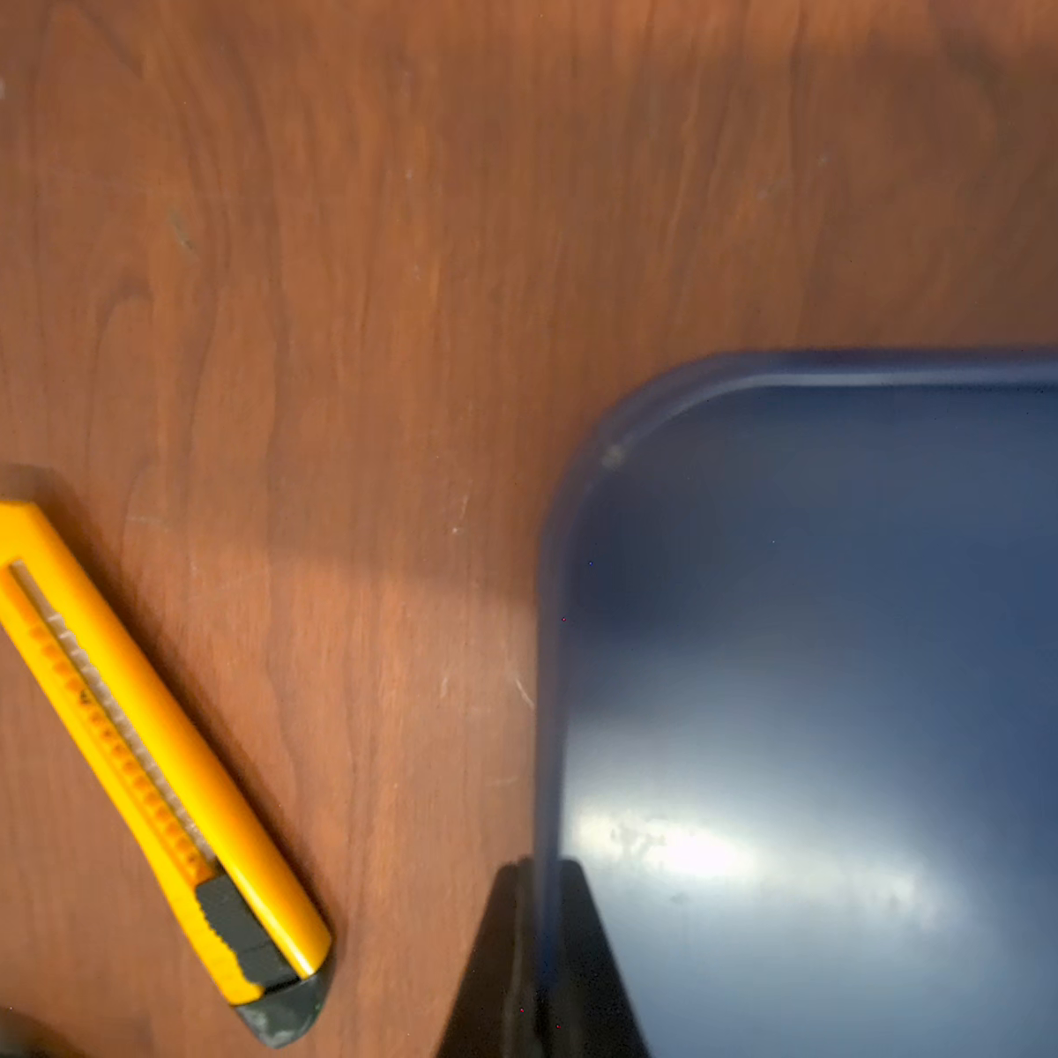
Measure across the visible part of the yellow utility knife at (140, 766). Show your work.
Real size ≈ 2.7 cm
Edge pixels: (104, 788), (198, 731)
Apparent size = √((198 - 104)² + (788 - 731)²) = 110 px
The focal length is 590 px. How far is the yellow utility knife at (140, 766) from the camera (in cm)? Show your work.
Depth = focal length × real size / apparent size = 590 × 2.7 / 110 = 14.5 cm
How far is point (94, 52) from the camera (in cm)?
12.1
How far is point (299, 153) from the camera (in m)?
0.121
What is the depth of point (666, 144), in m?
0.113
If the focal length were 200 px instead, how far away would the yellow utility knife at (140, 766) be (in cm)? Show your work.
Depth = focal length × real size / apparent size = 200 × 2.7 / 110 = 4.9 cm
